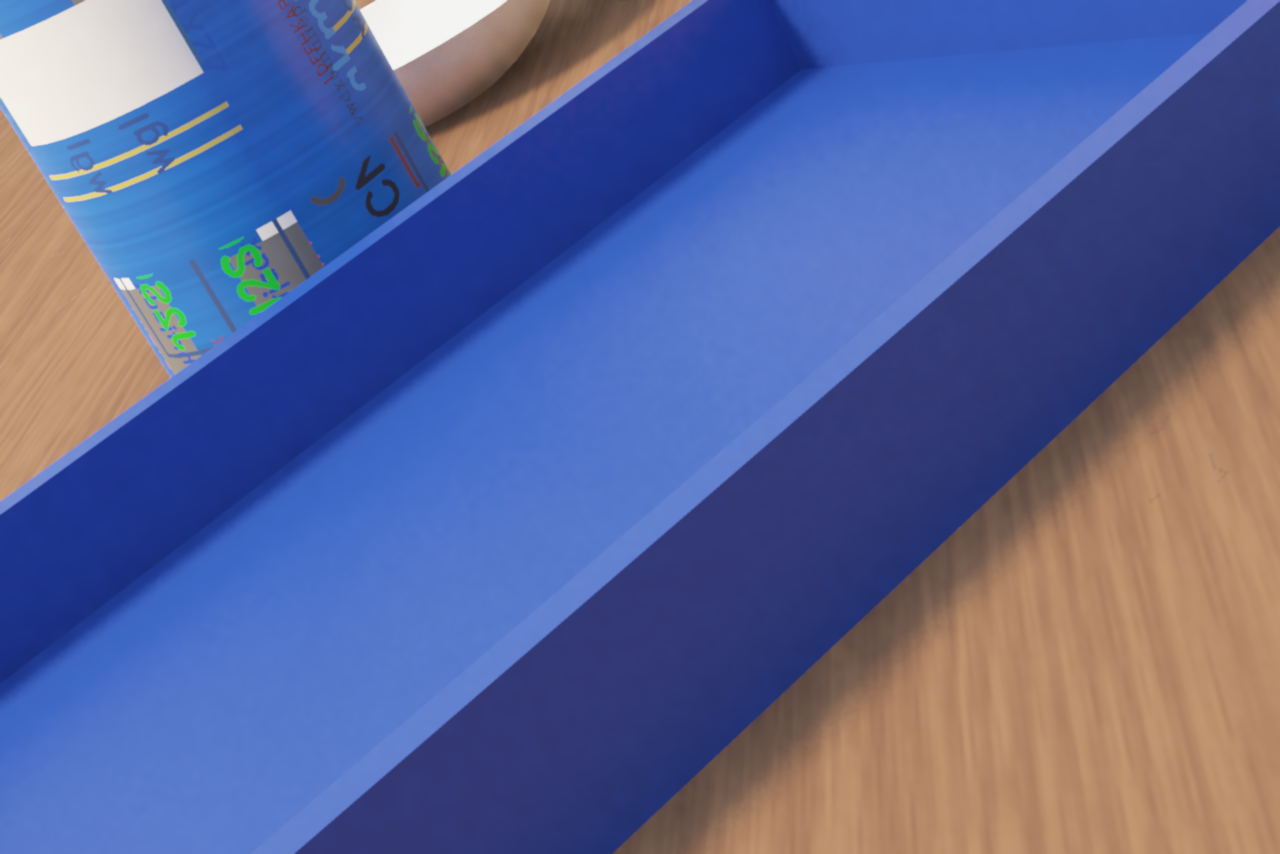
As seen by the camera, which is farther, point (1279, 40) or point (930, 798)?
point (1279, 40)

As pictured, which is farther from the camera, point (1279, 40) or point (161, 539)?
point (161, 539)

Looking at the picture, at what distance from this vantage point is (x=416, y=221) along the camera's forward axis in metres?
0.458

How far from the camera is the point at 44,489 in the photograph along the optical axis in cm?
41.8

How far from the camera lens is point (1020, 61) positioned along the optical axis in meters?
0.448

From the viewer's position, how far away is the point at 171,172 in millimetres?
474

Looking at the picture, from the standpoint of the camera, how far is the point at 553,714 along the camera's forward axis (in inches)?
10.74

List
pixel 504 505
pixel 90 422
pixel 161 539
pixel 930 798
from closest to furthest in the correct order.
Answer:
pixel 930 798
pixel 504 505
pixel 161 539
pixel 90 422

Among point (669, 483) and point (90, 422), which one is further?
point (90, 422)

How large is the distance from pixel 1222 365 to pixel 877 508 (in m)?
0.054

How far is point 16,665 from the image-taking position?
16.43 inches

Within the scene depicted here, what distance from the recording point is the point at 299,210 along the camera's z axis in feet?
1.579

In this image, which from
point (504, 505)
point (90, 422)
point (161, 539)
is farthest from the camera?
point (90, 422)

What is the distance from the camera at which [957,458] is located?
12.09 inches

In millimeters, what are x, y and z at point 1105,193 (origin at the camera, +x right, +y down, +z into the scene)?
(66, -33, 320)

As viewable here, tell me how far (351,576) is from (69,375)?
234 mm

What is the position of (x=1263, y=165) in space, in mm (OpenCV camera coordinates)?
(93, -39, 338)

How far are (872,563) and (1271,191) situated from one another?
0.092 m

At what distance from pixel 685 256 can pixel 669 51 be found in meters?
0.069

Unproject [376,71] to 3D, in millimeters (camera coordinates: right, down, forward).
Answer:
(-58, -78, 498)

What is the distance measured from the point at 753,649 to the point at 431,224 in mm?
193

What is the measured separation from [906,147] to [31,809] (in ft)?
0.662

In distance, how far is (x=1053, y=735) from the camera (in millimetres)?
258
